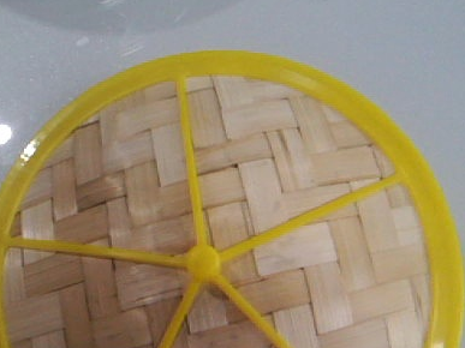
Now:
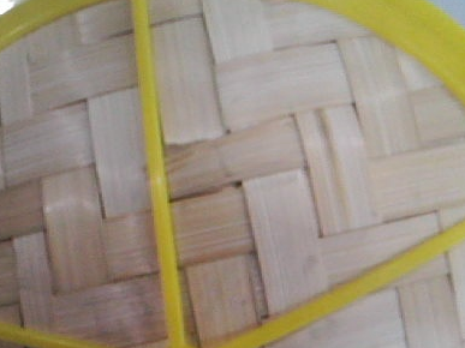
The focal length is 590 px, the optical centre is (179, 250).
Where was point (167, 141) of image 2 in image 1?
[195, 146]
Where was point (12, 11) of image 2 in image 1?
[108, 89]
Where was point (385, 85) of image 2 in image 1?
[315, 119]
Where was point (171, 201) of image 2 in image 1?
[198, 175]
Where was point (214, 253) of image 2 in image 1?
[223, 201]
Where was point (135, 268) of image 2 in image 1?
[178, 211]
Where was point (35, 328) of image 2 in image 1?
[118, 248]
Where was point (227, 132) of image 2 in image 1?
[229, 140]
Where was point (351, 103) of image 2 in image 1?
[297, 127]
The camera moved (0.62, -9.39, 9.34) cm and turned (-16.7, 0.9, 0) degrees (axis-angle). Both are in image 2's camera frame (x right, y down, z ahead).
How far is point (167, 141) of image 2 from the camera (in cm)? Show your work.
Same point in image 1: (195, 146)
Lens distortion: small
Without the rotation = (195, 146) rotated by (16.7, -0.9, 0) degrees = (187, -47)
Shift in y = -47 − 141 = -188 px
Pixels from centre = -47 − 250 = -297 px
Depth = (focal length × move down − pixels from centre × move ahead) / shift = (590 × (-9.39) − (-297) × 9.34) / (-188) = (-5540.1 − (-2773.98)) / (-188) = -2766.12 / (-188) = 14.7 cm
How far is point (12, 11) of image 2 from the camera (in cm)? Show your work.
Same point in image 1: (108, 89)
Lens distortion: small
Without the rotation = (108, 89) rotated by (16.7, -0.9, 0) degrees = (88, -119)
Shift in y = -119 − 11 = -130 px
Pixels from centre = -119 − 250 = -369 px
Depth = (focal length × move down − pixels from centre × move ahead) / shift = (590 × (-9.39) − (-369) × 9.34) / (-130) = (-5540.1 − (-3446.46)) / (-130) = -2093.64 / (-130) = 16.1 cm
